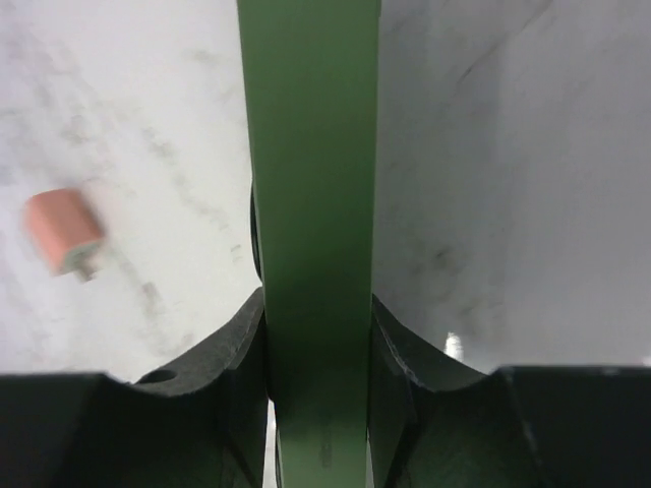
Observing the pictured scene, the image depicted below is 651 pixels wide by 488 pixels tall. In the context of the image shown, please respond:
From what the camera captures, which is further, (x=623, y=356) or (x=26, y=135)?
(x=26, y=135)

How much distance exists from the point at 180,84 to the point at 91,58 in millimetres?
82

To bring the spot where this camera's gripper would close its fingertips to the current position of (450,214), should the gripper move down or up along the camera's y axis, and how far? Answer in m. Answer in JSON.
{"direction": "up", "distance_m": 0.031}

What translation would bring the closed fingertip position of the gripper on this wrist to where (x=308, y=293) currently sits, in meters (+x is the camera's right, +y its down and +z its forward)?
(-0.002, -0.008, -0.048)

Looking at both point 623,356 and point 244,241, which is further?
point 244,241

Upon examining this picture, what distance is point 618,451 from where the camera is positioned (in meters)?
0.030

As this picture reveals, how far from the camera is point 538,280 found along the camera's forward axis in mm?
118

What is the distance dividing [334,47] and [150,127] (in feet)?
0.528

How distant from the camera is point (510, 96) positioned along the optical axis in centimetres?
10.8

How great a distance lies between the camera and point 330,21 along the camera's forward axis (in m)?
0.079

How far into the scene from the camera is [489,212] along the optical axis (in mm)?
120

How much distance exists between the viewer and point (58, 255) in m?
0.256

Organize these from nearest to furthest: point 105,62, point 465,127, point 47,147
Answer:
point 465,127 < point 105,62 < point 47,147

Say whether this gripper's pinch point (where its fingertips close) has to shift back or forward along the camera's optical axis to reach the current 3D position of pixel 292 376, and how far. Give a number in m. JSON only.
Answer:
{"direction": "back", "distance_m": 0.038}

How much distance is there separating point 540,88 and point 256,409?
11.1cm

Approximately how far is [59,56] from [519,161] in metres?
0.272

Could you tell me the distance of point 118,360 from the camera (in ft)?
1.115

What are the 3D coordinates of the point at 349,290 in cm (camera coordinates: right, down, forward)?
(0.6, 1.1, 10.1)

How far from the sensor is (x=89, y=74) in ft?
0.754

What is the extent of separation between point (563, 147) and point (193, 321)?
0.213 m

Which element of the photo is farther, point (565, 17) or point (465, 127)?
point (465, 127)

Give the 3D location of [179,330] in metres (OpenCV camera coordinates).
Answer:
(-0.094, 0.056, 0.258)

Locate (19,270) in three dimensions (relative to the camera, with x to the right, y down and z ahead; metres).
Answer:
(-0.336, 0.029, 0.435)

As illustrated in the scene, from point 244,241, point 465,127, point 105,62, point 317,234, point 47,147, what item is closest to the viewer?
point 317,234

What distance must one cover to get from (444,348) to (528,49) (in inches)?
3.87

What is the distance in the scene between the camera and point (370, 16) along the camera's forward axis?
7.8 cm

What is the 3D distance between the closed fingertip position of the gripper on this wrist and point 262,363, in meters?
0.044
